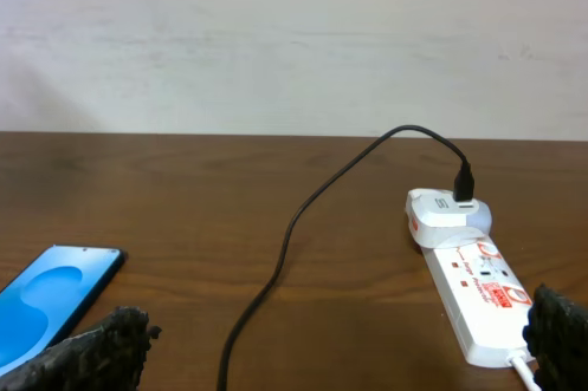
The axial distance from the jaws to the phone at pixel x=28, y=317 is 0.148 metres.
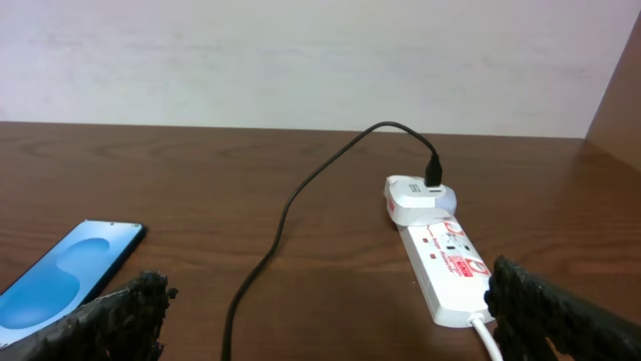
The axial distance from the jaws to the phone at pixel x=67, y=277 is 0.152 metres.
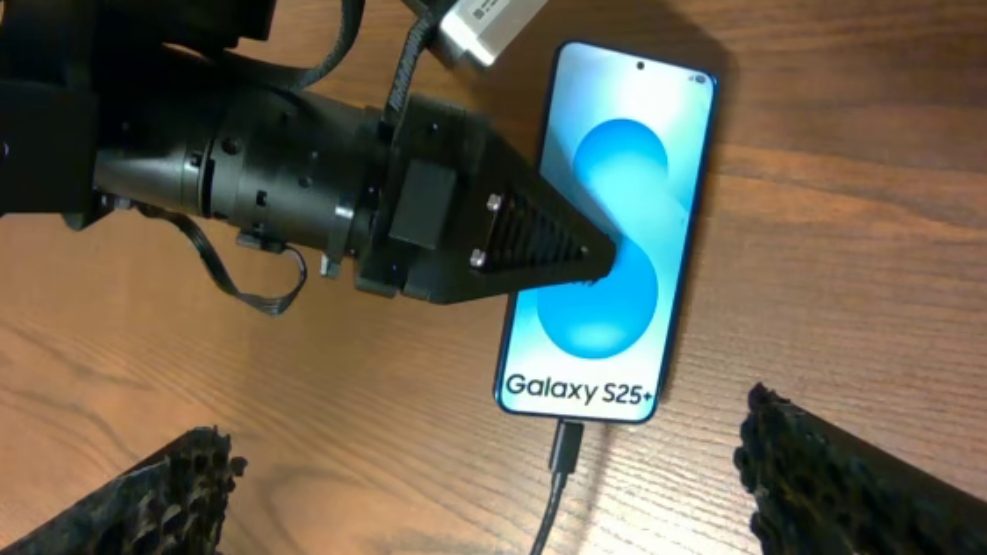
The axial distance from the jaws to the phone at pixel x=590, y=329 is 0.139 metres.
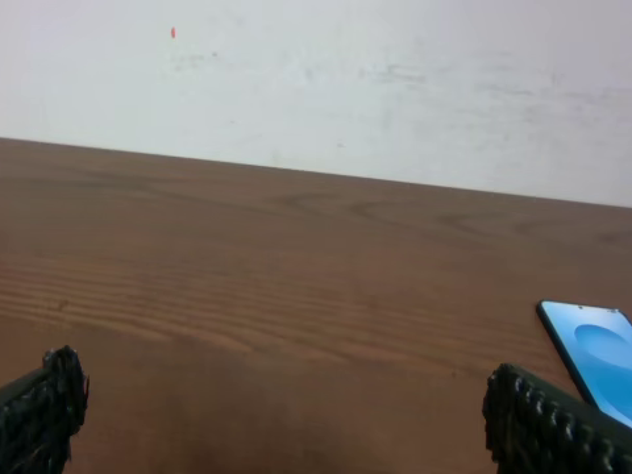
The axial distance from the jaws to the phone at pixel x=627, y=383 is 0.159 metres.
